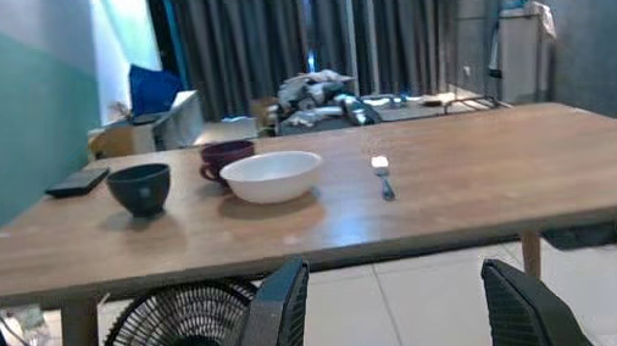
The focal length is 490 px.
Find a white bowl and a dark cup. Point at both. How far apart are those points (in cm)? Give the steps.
White bowl: at (288, 178), depth ≈ 75.5 cm
Dark cup: at (139, 188), depth ≈ 74.5 cm
Offset across the image ≈ 22.5 cm
Depth offset = 75.5 − 74.5 = 1.0 cm
Total distance = √(offset across the image² + depth offset²) = √(22.5² + 1.0²) = 22.5 cm
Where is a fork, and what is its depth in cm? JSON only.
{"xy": [378, 162], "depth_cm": 89.3}
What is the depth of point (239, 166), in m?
0.820
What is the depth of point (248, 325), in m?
0.085
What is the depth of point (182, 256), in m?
0.619
